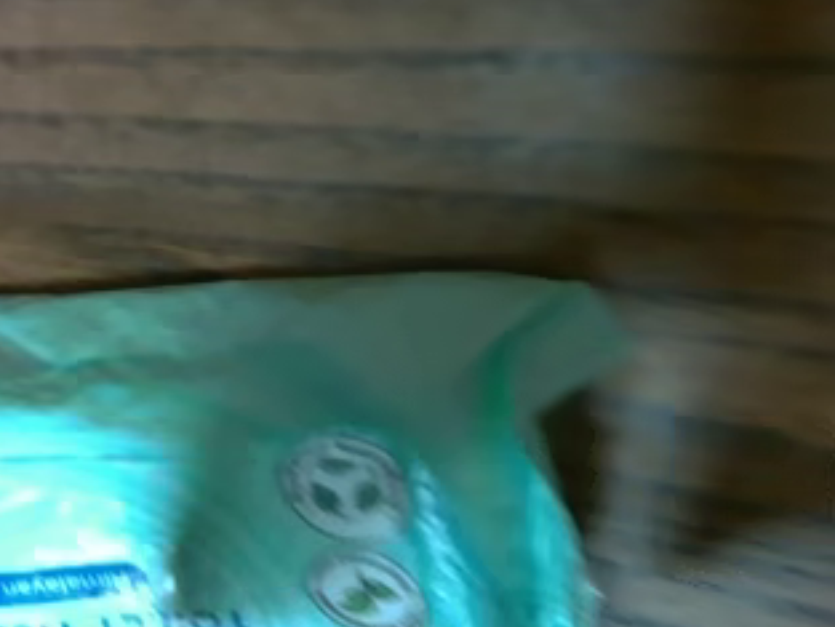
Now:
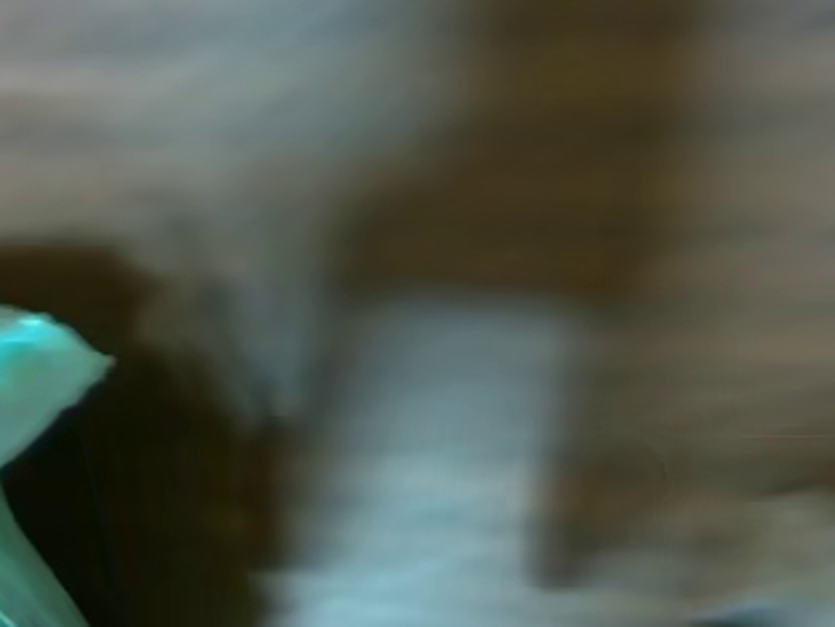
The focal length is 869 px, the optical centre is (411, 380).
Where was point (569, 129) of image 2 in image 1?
out of view
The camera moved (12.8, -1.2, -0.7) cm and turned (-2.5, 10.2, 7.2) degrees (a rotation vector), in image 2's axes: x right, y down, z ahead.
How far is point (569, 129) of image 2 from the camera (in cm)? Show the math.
Same point in image 1: out of view, so can't triangulate
Depth ≈ 7.8 cm
